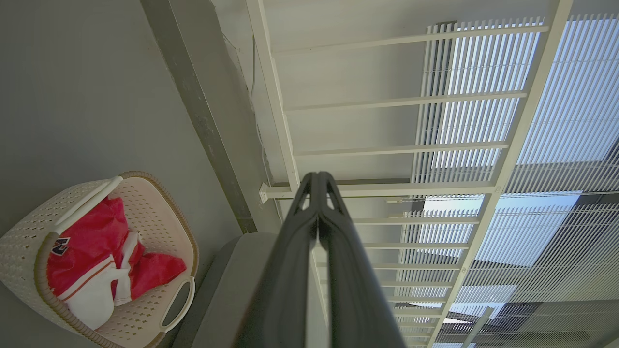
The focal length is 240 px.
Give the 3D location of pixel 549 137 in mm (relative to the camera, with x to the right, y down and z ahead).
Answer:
(1038, -125, 969)

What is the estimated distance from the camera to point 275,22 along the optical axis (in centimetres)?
85.6

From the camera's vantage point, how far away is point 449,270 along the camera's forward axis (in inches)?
50.30

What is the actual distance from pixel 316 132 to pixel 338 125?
0.111m

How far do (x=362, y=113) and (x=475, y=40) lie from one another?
46.9cm

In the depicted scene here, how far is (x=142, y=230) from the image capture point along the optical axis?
0.492 metres

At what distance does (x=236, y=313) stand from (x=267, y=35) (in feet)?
2.540

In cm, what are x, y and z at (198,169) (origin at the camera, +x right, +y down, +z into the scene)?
(-35.3, 0.9, 75.4)

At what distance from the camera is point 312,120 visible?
1.097 m

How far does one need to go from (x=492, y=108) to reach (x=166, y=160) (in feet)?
3.462

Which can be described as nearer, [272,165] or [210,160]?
[210,160]

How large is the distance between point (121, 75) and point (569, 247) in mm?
2108

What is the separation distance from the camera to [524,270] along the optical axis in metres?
1.364

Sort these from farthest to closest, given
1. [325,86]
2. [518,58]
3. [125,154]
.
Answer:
[325,86], [518,58], [125,154]

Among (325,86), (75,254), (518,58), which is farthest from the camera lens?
(325,86)

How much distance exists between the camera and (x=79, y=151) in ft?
1.349

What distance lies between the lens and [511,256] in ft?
4.299

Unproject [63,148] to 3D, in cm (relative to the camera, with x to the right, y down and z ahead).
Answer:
(-42.5, -3.1, 38.5)

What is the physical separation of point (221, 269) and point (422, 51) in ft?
3.403

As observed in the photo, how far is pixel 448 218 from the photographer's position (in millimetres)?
1087

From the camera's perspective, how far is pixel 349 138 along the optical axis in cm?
114.3

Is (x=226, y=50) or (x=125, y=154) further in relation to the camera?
(x=226, y=50)

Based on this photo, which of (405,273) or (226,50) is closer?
(226,50)
